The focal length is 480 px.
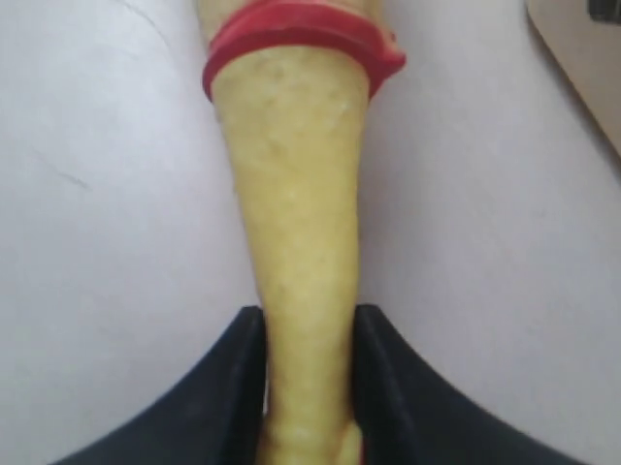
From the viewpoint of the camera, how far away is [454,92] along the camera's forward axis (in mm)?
201

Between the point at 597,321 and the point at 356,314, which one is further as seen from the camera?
the point at 597,321

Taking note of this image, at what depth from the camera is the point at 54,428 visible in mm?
148

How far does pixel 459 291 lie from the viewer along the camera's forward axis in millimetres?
174

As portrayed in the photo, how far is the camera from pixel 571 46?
19.4 cm

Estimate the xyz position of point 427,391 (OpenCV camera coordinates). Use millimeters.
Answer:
(19, 29, 77)

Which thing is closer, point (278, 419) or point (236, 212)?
point (278, 419)

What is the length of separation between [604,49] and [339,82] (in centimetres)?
13.2

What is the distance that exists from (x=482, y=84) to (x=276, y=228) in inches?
5.61

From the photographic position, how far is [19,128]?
174mm

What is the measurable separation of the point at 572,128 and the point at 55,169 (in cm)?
20.4

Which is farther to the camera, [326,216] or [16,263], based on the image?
[16,263]

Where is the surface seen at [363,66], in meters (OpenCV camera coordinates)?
(0.013, -0.033, 0.110)

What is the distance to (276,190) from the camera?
10.2 centimetres

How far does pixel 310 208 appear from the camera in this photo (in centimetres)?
10.1

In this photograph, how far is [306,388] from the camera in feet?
0.321

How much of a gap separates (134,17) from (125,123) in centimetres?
4.7

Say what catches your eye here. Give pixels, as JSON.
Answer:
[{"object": "red ring", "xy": [292, 33]}]
